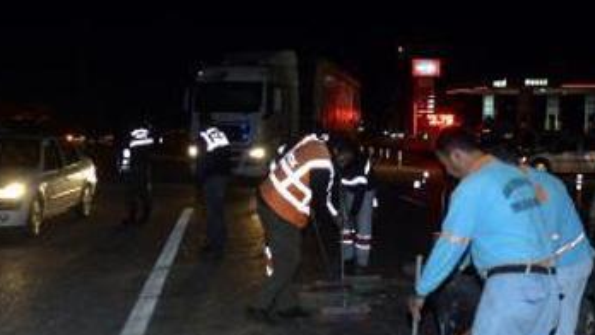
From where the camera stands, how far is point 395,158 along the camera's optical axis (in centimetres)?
4154

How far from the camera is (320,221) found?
16994mm

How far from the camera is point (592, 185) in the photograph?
27.1 m

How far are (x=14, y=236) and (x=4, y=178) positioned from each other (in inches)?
37.9

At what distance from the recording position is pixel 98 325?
357 inches

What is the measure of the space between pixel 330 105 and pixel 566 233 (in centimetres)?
2563

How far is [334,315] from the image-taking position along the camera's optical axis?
942 centimetres

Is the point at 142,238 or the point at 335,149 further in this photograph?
the point at 142,238

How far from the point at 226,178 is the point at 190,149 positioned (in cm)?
1524

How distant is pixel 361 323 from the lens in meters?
9.18

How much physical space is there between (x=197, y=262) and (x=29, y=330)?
4.02 meters

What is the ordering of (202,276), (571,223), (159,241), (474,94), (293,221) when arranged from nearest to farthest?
(571,223), (293,221), (202,276), (159,241), (474,94)

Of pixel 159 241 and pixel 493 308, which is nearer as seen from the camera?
pixel 493 308

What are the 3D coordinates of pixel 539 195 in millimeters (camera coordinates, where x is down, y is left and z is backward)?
(152, -1299, -5893)

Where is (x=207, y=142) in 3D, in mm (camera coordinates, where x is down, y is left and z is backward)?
(-305, 1112, -13647)

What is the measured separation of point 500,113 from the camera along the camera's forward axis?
37.9m

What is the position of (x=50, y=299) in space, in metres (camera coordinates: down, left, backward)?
(1.24, 2.31, -10.24)

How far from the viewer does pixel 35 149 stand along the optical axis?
15866 millimetres

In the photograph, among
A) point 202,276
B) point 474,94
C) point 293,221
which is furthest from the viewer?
point 474,94

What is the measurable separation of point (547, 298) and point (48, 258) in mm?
8878

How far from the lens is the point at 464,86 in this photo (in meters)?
38.9

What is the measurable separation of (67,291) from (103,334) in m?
2.11

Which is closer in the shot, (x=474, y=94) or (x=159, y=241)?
(x=159, y=241)
